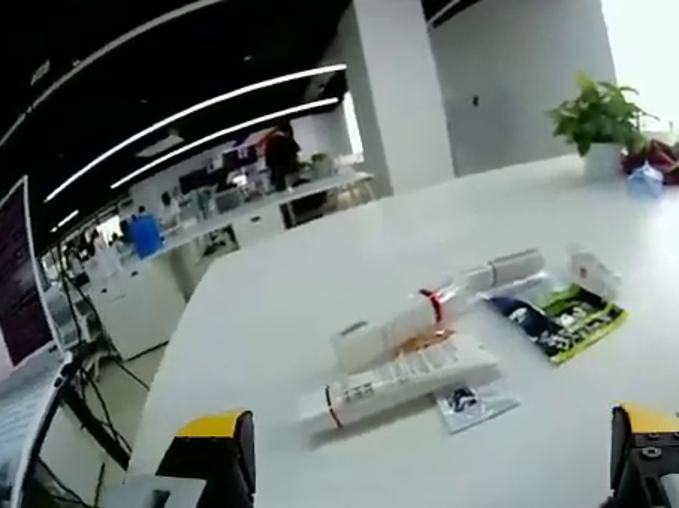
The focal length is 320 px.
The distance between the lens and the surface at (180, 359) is 48.9 centimetres.
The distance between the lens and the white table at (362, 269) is 59.4 centimetres.
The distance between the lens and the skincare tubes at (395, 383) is 25.5 centimetres.
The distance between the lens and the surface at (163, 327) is 239.1 centimetres.
